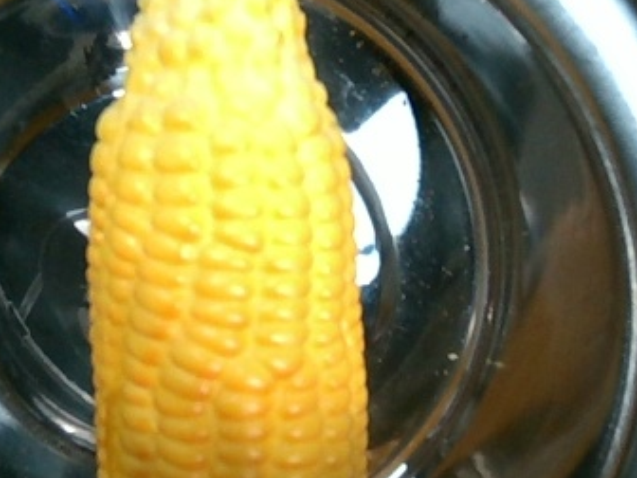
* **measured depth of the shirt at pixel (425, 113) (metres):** Not in view
* **pixel (260, 36) depth (metres):** 0.111
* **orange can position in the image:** Not visible
* **depth of pixel (414, 67) (metres):** 0.189
* **farther from lens, the bowl at pixel (562, 274) or pixel (565, 40):** bowl at pixel (562, 274)
